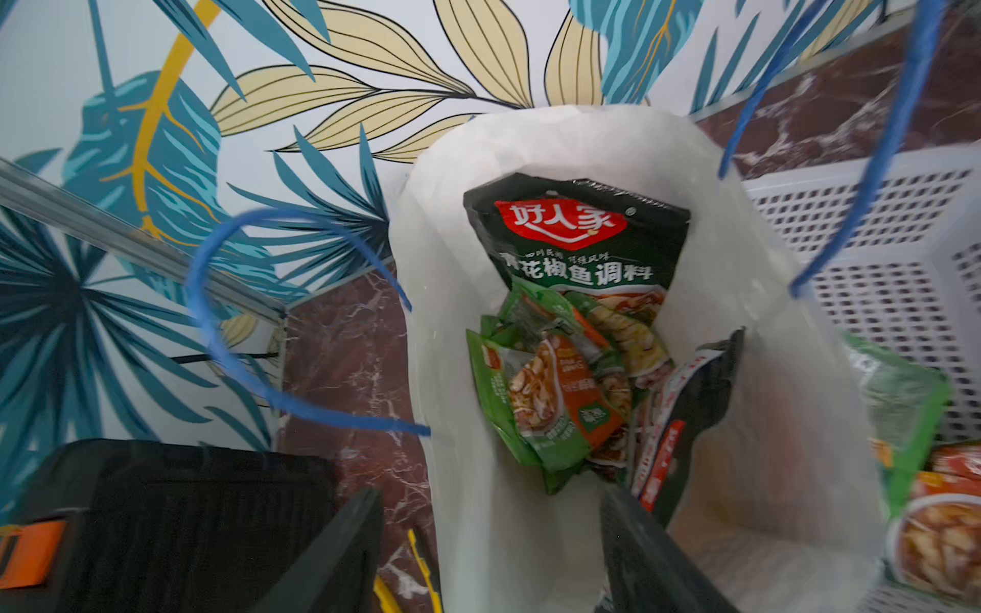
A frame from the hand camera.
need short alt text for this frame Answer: Open white bag with food packets inside, seen from above a robot gripper.
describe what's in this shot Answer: A wrist-camera view looks into an open white bag with blue handles holding several food packets, with a white basket on the right and a leaf-patterned surface behind.
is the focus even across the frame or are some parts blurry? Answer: It's uneven: the packets in the middle are fairly clear, but the gripper fingers and the right side are blurry.
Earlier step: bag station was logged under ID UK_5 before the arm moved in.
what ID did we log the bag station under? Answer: UK_5
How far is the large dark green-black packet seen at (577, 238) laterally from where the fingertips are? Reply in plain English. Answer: To line the gripper up with the large dark green-black packet seen at (577, 238), it needs to move 0.074 m to the right.
